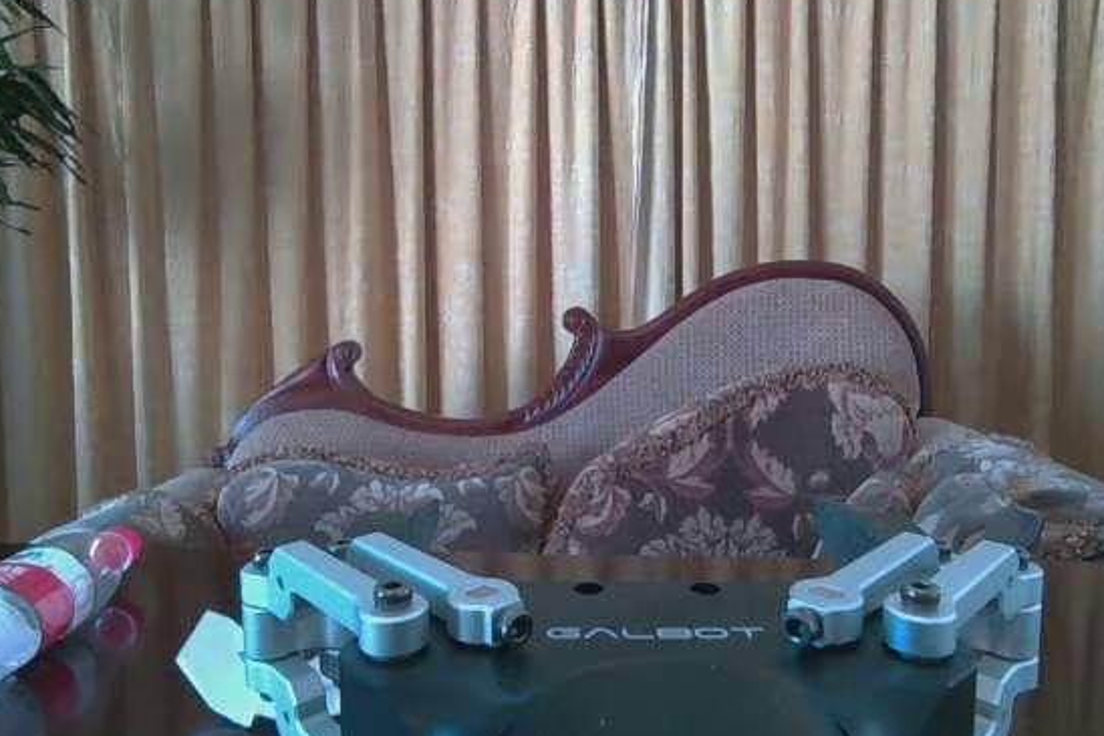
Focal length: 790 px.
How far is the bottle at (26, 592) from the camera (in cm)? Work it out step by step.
Physical span: about 6.4 cm
Endpoints: (4, 559), (60, 641)
Span in pixels = sqrt((60 - 4)^2 + (641 - 559)^2) = 99 px
Distance from the camera = focal length * physical span / span in pixels = 790 * 6.4 / 99 = 51.1 cm
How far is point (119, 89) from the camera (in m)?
2.411
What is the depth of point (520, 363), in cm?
242.5
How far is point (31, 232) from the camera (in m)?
2.439
